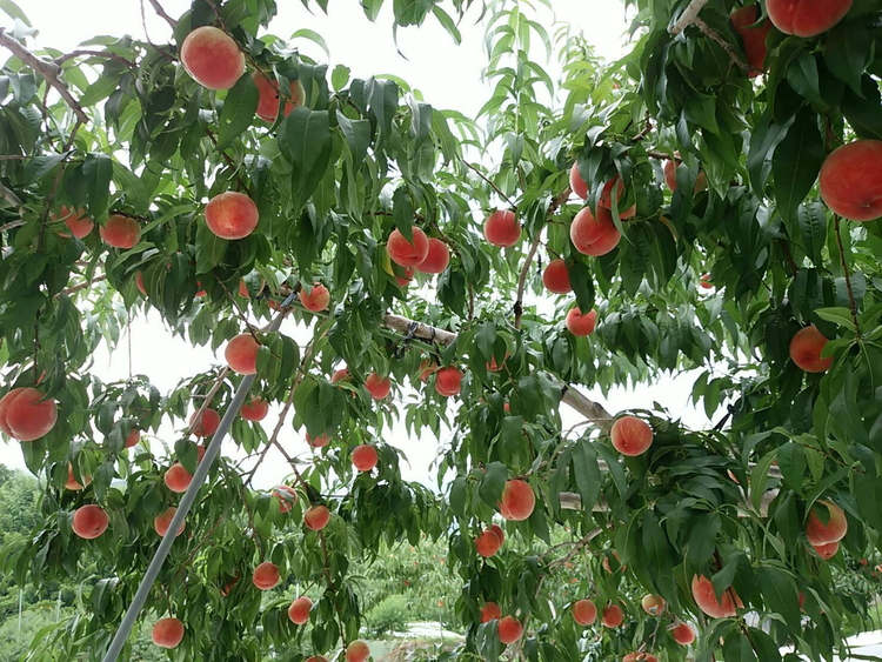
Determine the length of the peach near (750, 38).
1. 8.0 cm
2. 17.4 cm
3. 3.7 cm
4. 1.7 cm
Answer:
1
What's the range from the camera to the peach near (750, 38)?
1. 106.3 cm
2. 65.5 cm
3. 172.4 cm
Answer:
1
